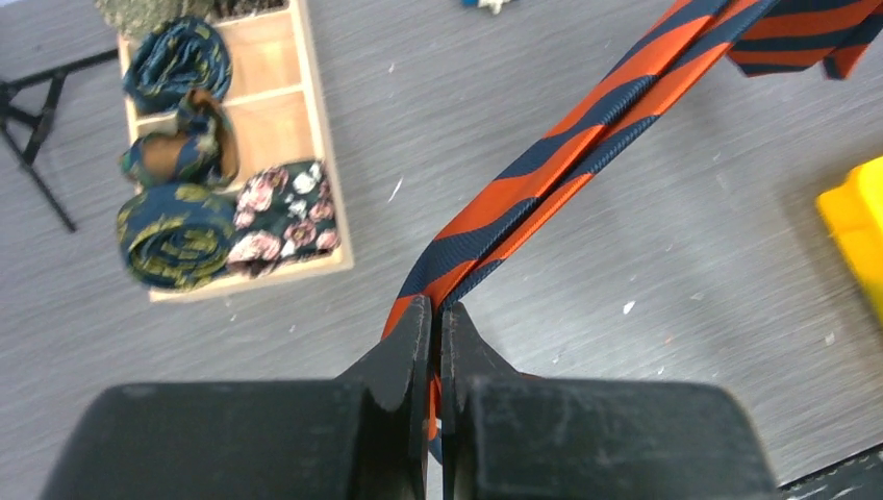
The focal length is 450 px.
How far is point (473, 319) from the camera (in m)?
0.41
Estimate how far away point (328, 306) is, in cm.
41.2
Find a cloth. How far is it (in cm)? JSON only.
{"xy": [176, 229], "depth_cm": 33.2}
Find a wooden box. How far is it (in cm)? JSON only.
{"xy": [274, 104], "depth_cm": 38.6}
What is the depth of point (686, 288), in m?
0.41
